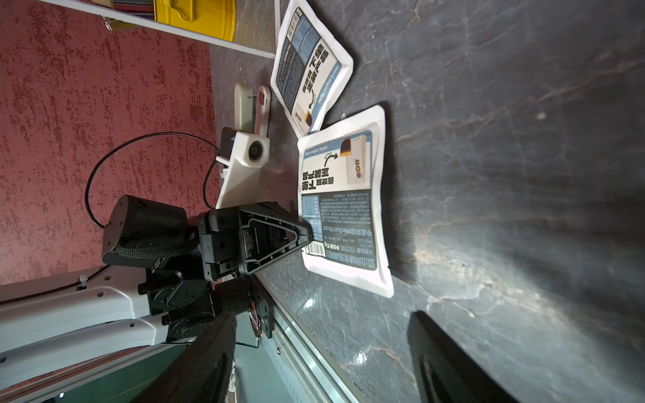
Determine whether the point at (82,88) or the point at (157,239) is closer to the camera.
The point at (157,239)
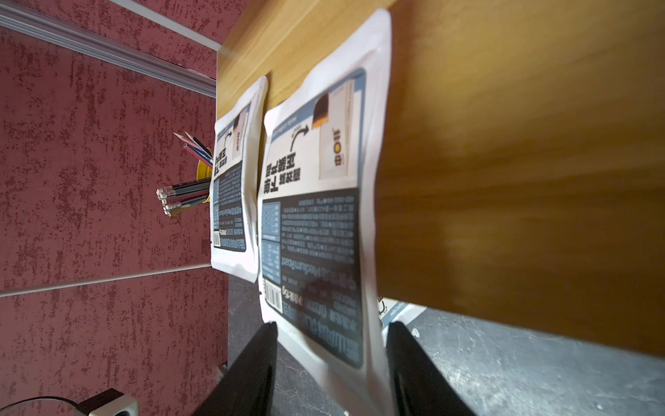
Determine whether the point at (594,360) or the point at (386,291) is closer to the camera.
The point at (386,291)
